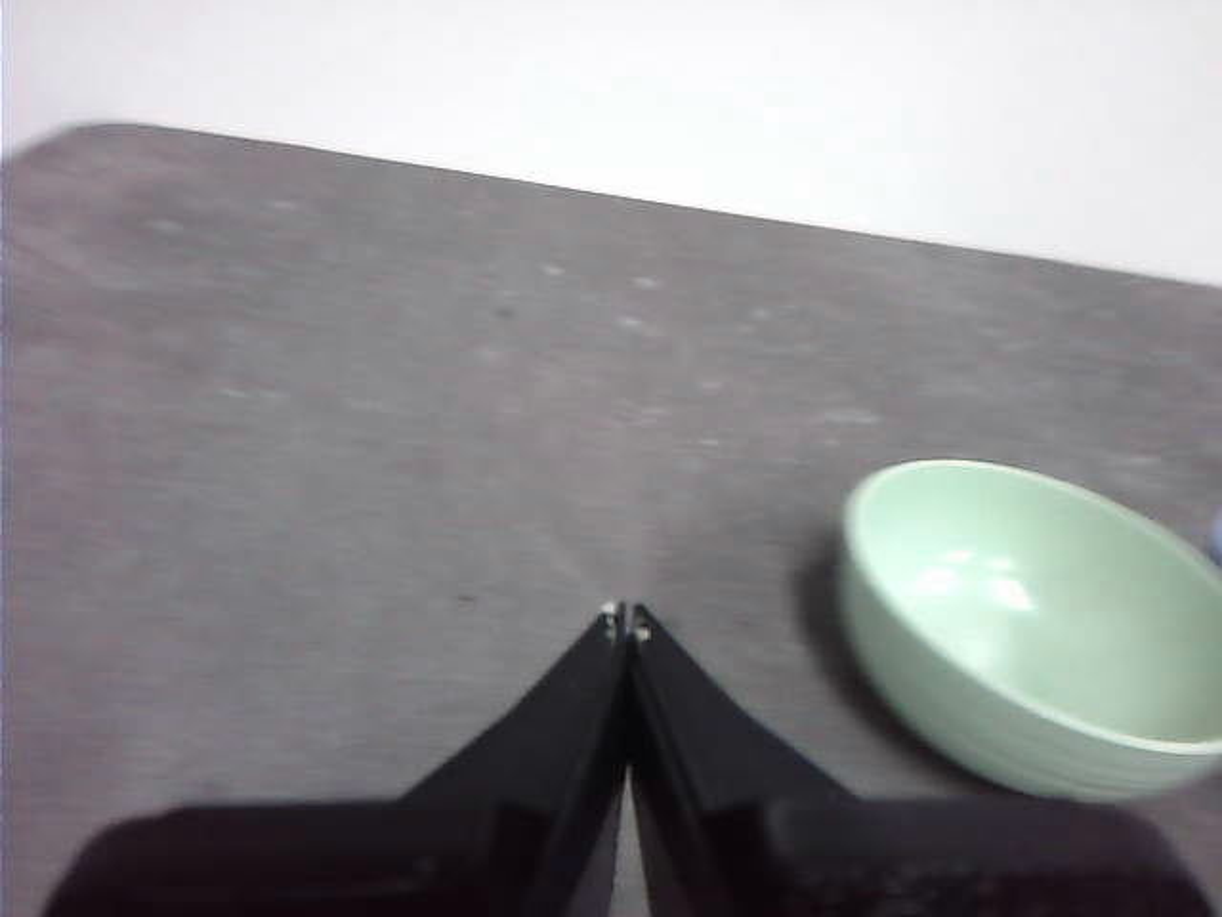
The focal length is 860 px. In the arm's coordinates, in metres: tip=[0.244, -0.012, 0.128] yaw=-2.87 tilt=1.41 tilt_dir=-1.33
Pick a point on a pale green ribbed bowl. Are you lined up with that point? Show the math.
Pale green ribbed bowl: pixel (1037, 625)
Where the gripper would land if it went straight down: below the picture
Error right in the picture ≈ 0.179 m
Error up in the picture ≈ 0.165 m
Picture right, in the arm's axes = (cos(yaw), sin(yaw)) = (cos(-2.87), sin(-2.87)) = (-0.963, -0.268)
Picture up, in the arm's axes = (-sin(yaw), cos(yaw)) = (0.268, -0.963)
Move = error right * picture right + error up * picture up = 0.179 * (-0.963, -0.268) + 0.165 * (0.268, -0.963) = (-0.128, -0.207) m
Target = tip + move = (0.244, -0.012) + (-0.128, -0.207) = (0.116, -0.219) m
Distance to move = sqrt((-0.128)^2 + (-0.207)^2) = 0.243 m
Lined up (within 0.02 m)? 0.243 >= 0.02, so no
